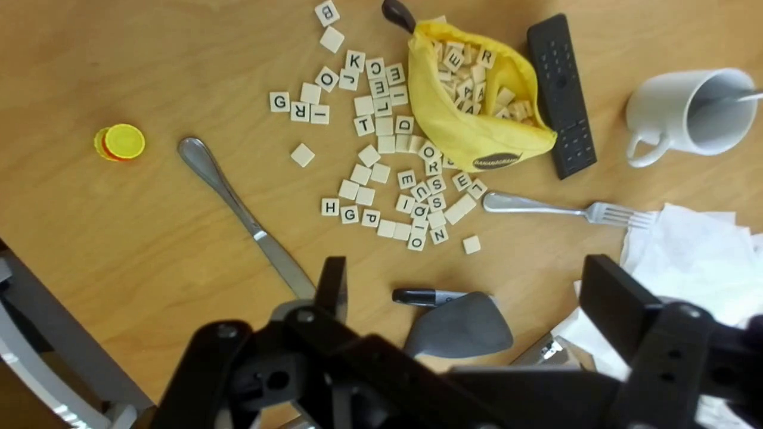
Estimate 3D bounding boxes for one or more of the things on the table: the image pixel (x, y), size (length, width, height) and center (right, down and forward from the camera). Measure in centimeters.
1. white mug: [658, 114], [10.0, 8.0, 11.0], [31.1, -10.0, 46.8] cm

